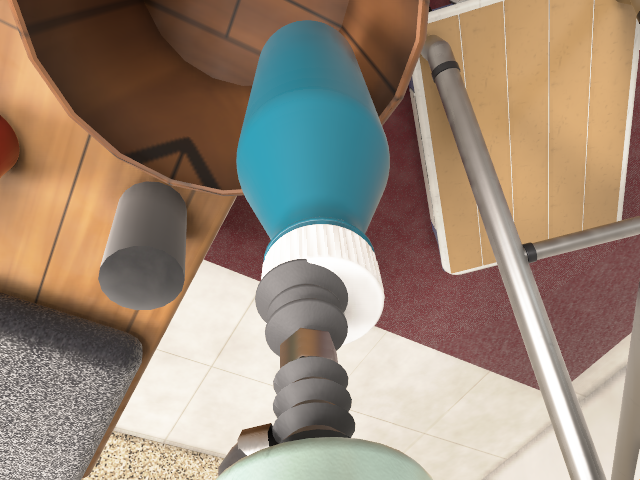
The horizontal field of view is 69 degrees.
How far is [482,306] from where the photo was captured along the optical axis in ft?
5.459

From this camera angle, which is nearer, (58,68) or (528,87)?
(58,68)

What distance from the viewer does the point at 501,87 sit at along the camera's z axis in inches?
43.06

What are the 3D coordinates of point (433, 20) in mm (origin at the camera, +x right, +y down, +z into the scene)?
(243, -471, 1006)

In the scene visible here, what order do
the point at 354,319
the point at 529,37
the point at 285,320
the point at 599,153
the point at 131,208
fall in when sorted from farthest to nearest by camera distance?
the point at 599,153 → the point at 529,37 → the point at 131,208 → the point at 354,319 → the point at 285,320

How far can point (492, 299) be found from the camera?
164.9 centimetres

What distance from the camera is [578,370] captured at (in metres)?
1.893

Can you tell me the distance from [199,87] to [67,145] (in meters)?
0.161

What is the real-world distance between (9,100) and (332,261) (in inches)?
17.72

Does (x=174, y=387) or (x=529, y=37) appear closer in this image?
(x=529, y=37)

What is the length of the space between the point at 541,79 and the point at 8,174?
42.42 inches

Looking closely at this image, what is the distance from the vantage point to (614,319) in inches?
68.72

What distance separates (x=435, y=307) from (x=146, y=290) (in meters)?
1.379

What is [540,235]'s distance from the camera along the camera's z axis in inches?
52.56

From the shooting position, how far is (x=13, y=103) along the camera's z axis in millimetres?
436

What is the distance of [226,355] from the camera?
1.730 metres

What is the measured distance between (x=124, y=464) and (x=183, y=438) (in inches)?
9.49

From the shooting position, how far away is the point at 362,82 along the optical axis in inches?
8.71

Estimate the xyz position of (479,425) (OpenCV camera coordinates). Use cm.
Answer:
(70.5, 82.0, 207.4)

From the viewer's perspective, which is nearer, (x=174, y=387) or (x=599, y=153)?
(x=599, y=153)

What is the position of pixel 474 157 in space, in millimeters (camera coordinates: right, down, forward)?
(295, -157, 895)

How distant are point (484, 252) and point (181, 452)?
1516mm

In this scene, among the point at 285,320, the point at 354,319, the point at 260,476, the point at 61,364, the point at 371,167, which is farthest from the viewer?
the point at 61,364
